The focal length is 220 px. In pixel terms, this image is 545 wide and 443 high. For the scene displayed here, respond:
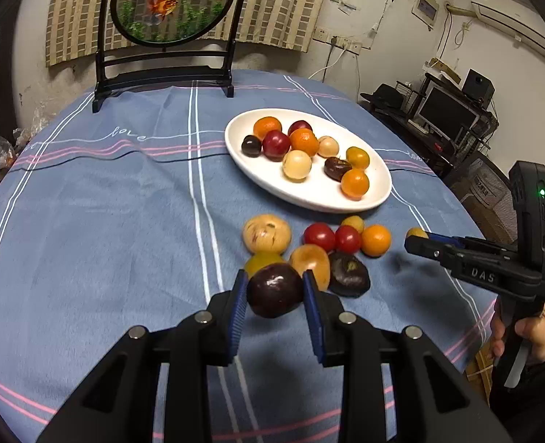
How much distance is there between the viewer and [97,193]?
0.664ft

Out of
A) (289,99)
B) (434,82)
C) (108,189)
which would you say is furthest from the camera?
(434,82)

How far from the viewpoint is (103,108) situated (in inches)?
13.79

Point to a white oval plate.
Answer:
(368, 202)

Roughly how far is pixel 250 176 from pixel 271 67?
1136mm

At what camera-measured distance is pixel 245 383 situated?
0.125m

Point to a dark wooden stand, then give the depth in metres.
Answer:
[164, 78], 0.427 metres

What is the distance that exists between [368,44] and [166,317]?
5.330 feet

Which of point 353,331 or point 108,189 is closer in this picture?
point 353,331

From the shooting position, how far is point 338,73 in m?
1.131

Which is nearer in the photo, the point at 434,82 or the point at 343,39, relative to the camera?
the point at 343,39

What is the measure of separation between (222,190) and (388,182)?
234 mm

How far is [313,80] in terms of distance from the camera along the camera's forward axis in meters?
0.690

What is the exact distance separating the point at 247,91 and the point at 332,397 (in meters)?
0.617

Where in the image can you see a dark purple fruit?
[274,295]

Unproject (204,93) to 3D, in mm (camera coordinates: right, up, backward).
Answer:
(-169, 316, -469)

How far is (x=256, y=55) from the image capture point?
957 mm

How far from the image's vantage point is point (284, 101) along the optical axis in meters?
0.487

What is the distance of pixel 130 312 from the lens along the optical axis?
0.139 meters

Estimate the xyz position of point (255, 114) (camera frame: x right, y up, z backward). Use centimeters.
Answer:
(-2.8, 18.0, -34.6)
